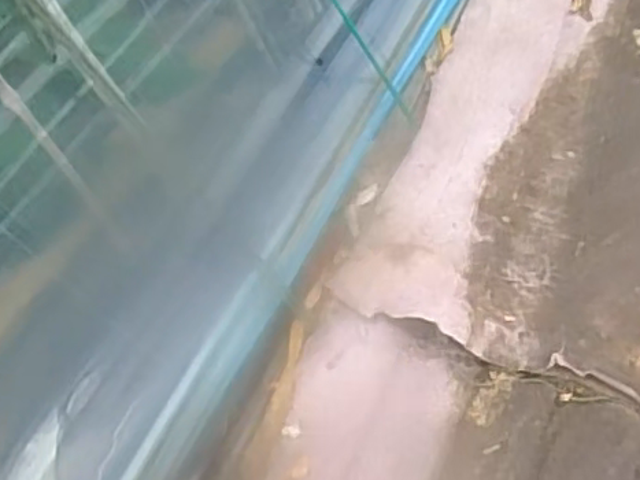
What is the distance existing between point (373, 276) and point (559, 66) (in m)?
0.798

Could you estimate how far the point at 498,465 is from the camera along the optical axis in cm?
134.4

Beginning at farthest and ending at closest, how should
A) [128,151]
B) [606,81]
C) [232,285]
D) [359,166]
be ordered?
[606,81] → [359,166] → [232,285] → [128,151]

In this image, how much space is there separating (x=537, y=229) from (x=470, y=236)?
155mm

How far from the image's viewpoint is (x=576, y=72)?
190.5cm

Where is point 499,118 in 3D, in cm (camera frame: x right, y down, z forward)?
(41.1, -27.7, 177.9)

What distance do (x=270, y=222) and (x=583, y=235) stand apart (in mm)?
672

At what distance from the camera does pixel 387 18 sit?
1721 mm

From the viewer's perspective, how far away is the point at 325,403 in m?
1.385

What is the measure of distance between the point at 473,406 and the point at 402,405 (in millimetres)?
129

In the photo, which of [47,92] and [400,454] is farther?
[400,454]

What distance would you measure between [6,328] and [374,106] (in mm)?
893

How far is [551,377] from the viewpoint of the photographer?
1419 millimetres

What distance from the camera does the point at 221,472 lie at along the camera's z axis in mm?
1275

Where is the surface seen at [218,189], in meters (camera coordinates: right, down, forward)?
(-0.186, -0.092, 1.449)

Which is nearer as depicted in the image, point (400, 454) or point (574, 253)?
point (400, 454)

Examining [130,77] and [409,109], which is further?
[409,109]

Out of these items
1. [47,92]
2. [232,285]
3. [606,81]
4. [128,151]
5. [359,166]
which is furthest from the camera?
[606,81]

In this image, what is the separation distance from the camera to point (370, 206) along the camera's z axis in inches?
62.75

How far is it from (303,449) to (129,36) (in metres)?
0.745

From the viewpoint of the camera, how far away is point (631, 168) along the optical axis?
1.753 meters

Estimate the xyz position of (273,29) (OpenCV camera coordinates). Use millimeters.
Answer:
(-90, -409, 1528)

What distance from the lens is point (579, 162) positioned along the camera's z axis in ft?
5.765
